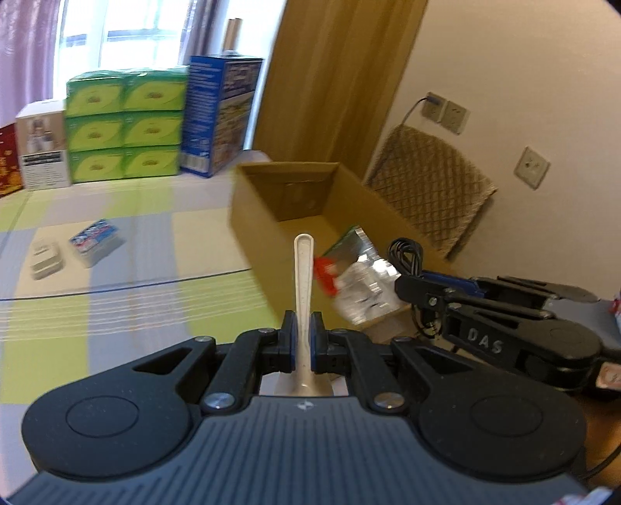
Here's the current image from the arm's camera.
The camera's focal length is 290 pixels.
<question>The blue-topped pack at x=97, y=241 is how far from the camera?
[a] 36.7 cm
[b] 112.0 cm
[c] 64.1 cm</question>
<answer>a</answer>
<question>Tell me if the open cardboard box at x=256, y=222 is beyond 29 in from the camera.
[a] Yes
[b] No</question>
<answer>b</answer>
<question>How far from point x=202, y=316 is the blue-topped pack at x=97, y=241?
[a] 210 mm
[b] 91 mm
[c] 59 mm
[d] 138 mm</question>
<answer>a</answer>
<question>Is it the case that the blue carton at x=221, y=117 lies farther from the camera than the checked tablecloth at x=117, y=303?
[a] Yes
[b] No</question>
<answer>a</answer>
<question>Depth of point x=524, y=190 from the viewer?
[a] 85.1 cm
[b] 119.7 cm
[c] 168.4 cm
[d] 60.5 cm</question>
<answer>d</answer>
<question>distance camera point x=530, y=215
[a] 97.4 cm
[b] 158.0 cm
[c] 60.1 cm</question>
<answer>c</answer>
